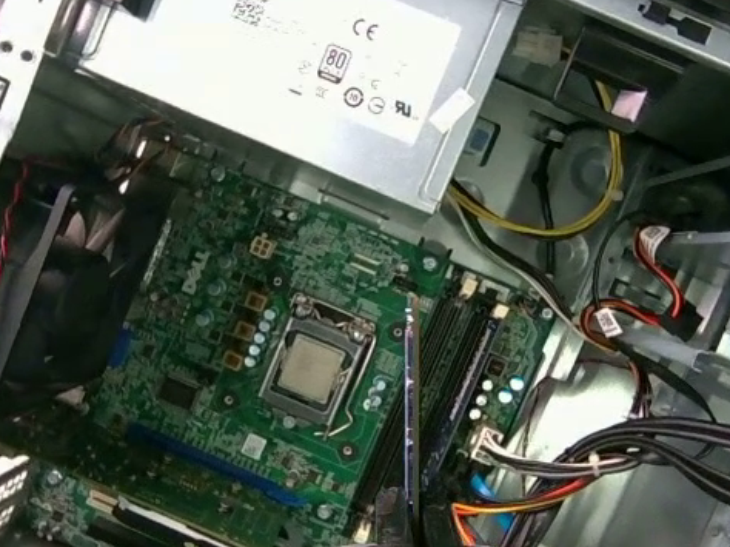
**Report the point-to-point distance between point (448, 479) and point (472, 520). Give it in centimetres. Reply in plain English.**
Between point (448, 479) and point (472, 520), the distance is 2.5 cm.

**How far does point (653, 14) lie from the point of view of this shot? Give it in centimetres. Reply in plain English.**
From the lens, point (653, 14) is about 19.2 cm away.

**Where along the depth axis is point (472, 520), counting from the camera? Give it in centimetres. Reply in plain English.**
From the lens, point (472, 520) is about 33.0 cm away.

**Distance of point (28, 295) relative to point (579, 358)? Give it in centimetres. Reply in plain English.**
Between point (579, 358) and point (28, 295), the distance is 28.9 cm.

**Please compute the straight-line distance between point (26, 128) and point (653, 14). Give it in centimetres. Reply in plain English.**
Point (26, 128) and point (653, 14) are 22.0 cm apart.

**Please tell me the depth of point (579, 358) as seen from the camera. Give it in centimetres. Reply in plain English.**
Seen from the camera, point (579, 358) lies at a depth of 36.0 cm.

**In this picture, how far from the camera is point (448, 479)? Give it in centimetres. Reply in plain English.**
In this image, the depth of point (448, 479) is roughly 33.4 cm.

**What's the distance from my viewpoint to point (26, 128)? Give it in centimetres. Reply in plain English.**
Looking through the camera, point (26, 128) is about 22.3 cm away.

